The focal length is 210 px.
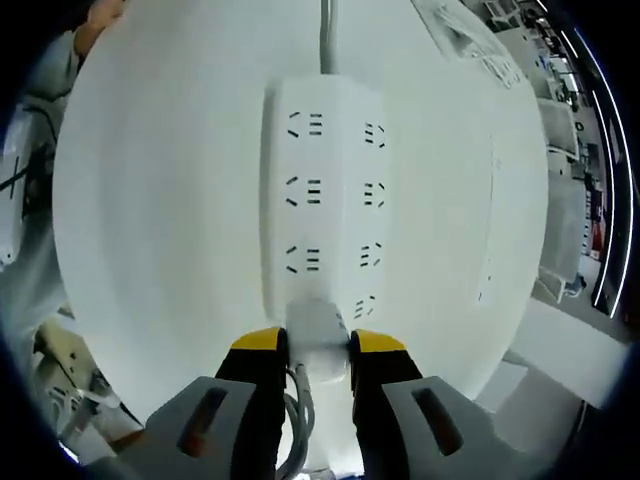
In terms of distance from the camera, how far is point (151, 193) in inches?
4.83

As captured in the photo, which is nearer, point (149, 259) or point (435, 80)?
point (149, 259)

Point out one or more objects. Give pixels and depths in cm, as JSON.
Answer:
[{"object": "power strip", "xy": [325, 194], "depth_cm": 13.9}, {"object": "white charger", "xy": [318, 330], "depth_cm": 10.9}, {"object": "white table", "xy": [160, 221], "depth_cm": 13.0}]

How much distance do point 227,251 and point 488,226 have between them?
0.350m

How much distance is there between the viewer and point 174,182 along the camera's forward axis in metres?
0.128

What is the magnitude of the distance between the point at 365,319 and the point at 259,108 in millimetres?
192

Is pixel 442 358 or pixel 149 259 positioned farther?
pixel 442 358

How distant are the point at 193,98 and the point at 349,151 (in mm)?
130

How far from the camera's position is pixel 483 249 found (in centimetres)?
25.7

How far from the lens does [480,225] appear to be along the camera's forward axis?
242 mm

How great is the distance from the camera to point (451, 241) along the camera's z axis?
22.4 centimetres

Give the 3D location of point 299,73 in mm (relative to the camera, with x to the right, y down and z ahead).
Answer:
(-16, -137, 136)

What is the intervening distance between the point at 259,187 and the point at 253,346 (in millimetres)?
109

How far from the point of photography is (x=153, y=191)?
0.123 meters

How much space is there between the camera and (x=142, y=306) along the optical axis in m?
0.134

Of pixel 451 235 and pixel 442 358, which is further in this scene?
pixel 442 358

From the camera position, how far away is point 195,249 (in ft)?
0.469

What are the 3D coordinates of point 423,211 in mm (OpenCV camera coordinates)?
(108, -28, 200)
